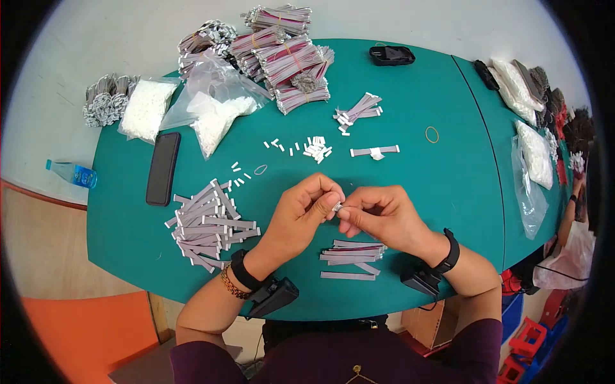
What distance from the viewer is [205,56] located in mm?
256

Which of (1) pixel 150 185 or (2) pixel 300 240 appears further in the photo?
(1) pixel 150 185

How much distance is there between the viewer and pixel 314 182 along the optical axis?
0.228 meters

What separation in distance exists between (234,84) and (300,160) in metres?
0.185

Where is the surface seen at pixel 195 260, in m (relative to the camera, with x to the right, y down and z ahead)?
(-0.189, 0.134, 0.302)

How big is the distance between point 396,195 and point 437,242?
3.41 inches

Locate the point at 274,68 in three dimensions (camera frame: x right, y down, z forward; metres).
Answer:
(-0.041, -0.187, 0.268)

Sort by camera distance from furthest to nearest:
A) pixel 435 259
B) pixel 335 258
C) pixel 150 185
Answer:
pixel 150 185, pixel 335 258, pixel 435 259

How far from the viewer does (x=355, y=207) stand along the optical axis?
0.222 m

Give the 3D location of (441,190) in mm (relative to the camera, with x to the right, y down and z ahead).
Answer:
(253, 7, 288)

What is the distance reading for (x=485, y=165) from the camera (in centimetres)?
28.7

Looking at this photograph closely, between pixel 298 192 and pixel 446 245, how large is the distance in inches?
8.05

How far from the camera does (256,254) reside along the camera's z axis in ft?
0.723

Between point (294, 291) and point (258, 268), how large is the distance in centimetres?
5.4

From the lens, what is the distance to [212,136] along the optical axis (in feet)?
1.035

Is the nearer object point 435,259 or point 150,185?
point 435,259

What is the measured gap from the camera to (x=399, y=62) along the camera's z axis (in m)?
0.337

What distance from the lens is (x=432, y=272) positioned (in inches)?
8.11

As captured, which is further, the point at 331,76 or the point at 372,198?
the point at 331,76

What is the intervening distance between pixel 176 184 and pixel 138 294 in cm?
105.1

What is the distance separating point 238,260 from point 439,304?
837 mm

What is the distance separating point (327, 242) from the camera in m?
0.290

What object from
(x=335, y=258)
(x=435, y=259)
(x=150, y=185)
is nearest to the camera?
(x=435, y=259)
